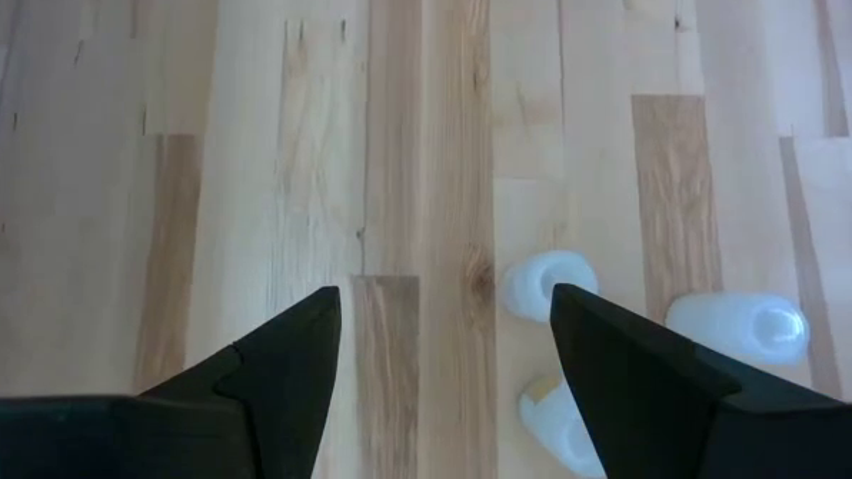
<question>how much do i slide the jaws over and up or down so they're lined up on the small white bottle at [749, 326]
Give it in inches. Number only. Use signs: + is left and down.</question>
<answer>(-5.8, 2.3)</answer>
<question>remaining TCP advance to the small white bottle at [749, 326]? Give it in inches. Number only.</question>
<answer>3.3</answer>
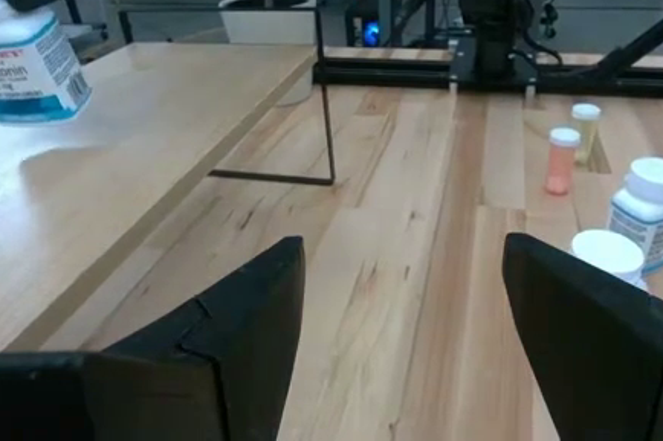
<question>how much do i slide the jaws over and up or down so they're lined up on the white bottle at [8, 45]
Give it in inches. Number only. Positive means left and down.</question>
<answer>(7.5, -1.2)</answer>
<question>remaining TCP advance to the white bottle at [8, 45]? Give it in inches. Number only.</question>
<answer>6.3</answer>
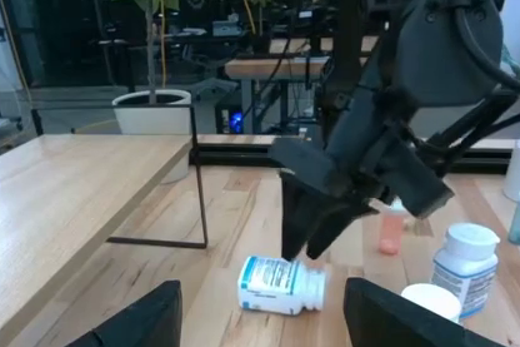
<question>remaining TCP advance to the larger white cap at [473, 241]? Give it in inches. Number only.</question>
<answer>9.0</answer>
